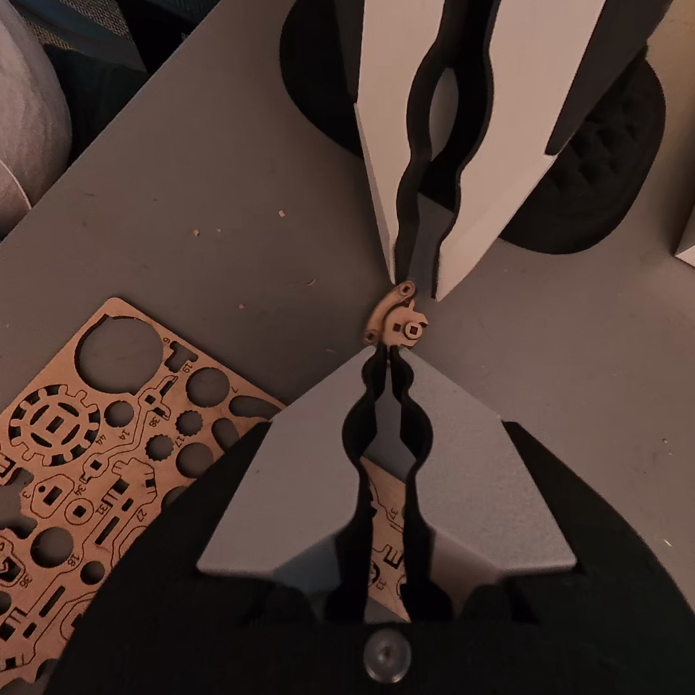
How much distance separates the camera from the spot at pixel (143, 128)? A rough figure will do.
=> 8 inches, roughly.
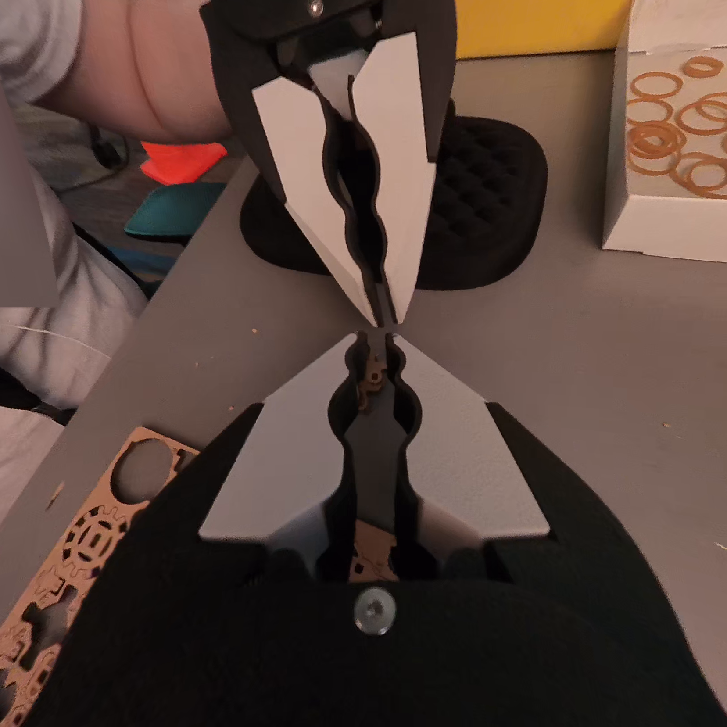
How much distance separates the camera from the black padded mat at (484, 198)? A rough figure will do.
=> 7 inches, roughly.
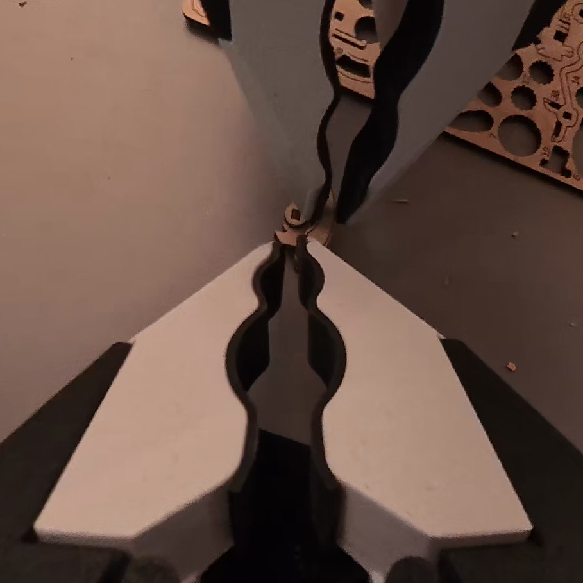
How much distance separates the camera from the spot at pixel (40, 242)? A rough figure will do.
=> 6 inches, roughly.
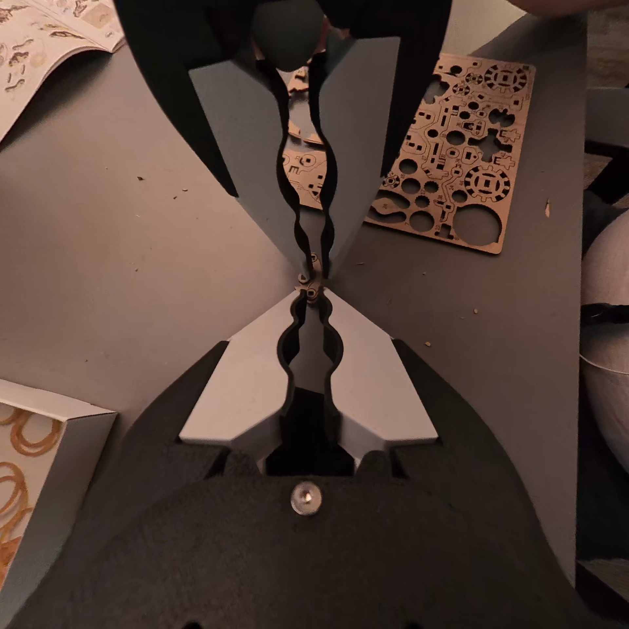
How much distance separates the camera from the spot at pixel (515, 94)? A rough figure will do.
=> 8 inches, roughly.
